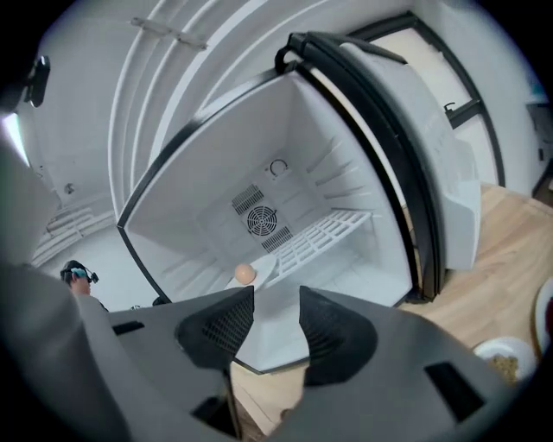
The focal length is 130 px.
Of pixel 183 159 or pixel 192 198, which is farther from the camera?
pixel 192 198

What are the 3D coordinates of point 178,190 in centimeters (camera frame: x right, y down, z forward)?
(-17.3, -6.0, 19.6)

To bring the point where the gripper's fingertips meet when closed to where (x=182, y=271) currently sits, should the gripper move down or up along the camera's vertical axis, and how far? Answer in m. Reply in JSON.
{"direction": "down", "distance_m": 0.047}

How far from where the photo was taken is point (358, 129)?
0.125 metres

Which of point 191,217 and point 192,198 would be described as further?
point 191,217

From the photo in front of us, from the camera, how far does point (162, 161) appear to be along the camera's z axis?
13.6cm

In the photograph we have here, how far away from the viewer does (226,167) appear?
0.817 ft

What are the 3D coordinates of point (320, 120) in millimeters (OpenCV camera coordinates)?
(61, -141, 145)

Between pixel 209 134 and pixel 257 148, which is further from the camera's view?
pixel 257 148

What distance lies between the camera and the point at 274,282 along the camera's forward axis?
0.199 meters

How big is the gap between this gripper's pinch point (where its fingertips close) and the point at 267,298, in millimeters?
341

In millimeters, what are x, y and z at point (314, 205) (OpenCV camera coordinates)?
(104, -51, 342)

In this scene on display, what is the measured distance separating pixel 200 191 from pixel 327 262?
1.269 feet

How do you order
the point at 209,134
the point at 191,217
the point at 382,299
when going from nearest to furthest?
the point at 209,134
the point at 382,299
the point at 191,217

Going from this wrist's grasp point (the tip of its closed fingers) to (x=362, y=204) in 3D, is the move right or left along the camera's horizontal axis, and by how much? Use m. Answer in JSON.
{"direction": "right", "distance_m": 0.149}

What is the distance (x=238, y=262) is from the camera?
0.375 m

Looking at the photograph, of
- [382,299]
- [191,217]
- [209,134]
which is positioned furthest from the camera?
[191,217]

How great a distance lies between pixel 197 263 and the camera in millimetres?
279

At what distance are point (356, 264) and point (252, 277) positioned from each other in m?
0.281

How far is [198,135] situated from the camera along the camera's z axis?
134 mm

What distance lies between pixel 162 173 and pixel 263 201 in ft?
0.792

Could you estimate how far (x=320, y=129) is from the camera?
0.157m

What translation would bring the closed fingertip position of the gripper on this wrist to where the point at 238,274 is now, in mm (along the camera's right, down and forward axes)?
(-65, 46, 130)

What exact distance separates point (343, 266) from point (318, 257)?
80mm

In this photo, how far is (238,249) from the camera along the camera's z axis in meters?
0.369

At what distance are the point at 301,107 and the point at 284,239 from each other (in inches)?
11.86

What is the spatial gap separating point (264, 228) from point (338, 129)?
27.5cm
